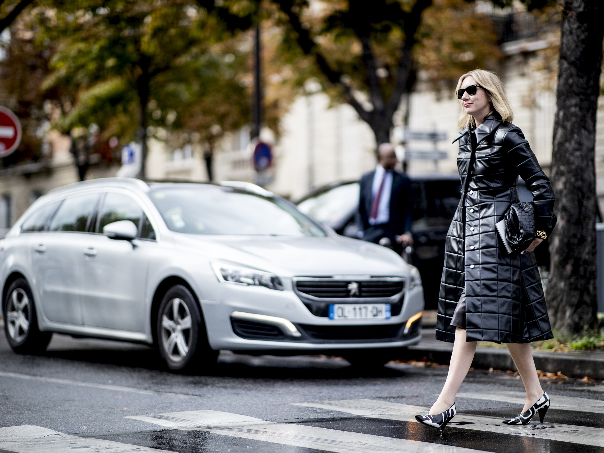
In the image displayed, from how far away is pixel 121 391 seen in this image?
6596mm

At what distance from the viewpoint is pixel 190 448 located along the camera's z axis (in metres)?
4.46

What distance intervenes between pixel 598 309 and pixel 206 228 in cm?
542

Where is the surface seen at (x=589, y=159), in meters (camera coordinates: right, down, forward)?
(2.49, -0.58, 8.50)

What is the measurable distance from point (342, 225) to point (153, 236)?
3.84 metres

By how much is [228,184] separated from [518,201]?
469 cm

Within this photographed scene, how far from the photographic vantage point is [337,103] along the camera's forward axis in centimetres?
2590

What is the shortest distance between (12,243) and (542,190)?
6.48m

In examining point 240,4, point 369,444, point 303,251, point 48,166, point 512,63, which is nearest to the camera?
point 369,444

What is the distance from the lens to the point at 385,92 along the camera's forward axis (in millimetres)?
25654

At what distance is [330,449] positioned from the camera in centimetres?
433

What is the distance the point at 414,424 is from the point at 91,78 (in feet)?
59.3

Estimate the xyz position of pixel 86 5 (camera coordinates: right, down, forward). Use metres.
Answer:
(-3.23, -3.32, 14.78)

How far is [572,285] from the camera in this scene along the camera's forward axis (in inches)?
332

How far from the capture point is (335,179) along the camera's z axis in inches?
1276

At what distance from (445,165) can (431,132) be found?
11.4 m

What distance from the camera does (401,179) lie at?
10210 millimetres

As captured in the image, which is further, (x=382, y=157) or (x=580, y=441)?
(x=382, y=157)

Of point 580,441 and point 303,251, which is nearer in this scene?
point 580,441

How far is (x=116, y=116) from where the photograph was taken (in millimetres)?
26262

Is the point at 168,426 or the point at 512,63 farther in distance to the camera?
the point at 512,63

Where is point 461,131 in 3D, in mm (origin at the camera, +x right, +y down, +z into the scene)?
(833, -495, 5126)

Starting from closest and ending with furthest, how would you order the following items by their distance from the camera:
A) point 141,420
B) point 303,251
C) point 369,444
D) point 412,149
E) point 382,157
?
point 369,444 < point 141,420 < point 303,251 < point 382,157 < point 412,149
